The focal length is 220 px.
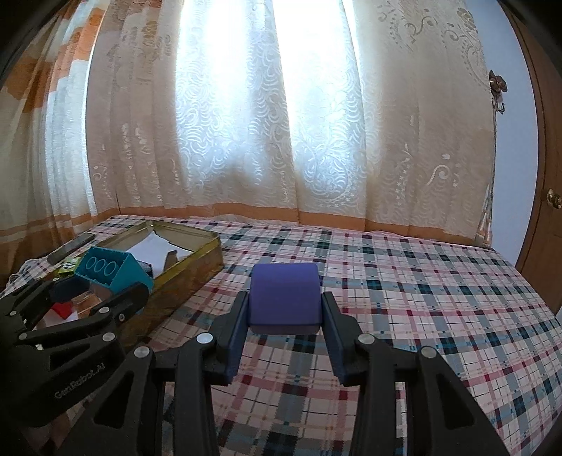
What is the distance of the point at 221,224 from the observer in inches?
18.95

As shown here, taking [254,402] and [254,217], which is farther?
[254,217]

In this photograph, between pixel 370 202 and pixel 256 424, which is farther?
pixel 370 202

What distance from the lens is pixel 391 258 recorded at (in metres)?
0.343

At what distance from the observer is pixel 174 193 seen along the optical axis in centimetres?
49.9

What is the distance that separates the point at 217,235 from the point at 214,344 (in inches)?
9.65

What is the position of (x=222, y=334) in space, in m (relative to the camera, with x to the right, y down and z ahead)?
(-0.025, 0.039, 0.082)

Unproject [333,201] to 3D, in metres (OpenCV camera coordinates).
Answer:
(0.104, -0.083, 0.432)

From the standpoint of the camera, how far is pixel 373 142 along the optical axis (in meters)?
0.363

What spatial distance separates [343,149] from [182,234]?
0.332 m

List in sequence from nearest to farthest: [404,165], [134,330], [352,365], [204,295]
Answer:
[352,365], [134,330], [204,295], [404,165]

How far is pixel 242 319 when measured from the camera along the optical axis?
97 millimetres

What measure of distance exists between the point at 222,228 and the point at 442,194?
19.05 inches

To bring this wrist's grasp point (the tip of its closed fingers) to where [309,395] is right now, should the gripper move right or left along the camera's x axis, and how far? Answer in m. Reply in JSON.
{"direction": "right", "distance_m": 0.021}

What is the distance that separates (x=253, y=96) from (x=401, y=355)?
45.6 centimetres

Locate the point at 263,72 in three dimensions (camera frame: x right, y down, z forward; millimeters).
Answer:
(-39, -326, 318)

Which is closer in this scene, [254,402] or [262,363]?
[254,402]

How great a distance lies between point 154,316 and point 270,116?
380 millimetres

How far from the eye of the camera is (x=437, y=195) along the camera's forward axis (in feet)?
1.192

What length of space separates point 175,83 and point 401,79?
481 mm

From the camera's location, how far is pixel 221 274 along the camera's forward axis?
0.302 metres

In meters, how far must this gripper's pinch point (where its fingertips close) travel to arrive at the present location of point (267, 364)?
0.087

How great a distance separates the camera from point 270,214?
0.480 m

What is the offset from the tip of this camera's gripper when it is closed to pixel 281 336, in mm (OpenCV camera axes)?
(-3, 59, 74)

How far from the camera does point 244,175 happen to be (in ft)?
1.512

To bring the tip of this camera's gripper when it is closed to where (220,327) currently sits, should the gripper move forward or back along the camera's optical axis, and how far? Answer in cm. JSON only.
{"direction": "back", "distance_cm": 4.2}

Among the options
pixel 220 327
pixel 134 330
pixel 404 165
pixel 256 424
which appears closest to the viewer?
pixel 220 327
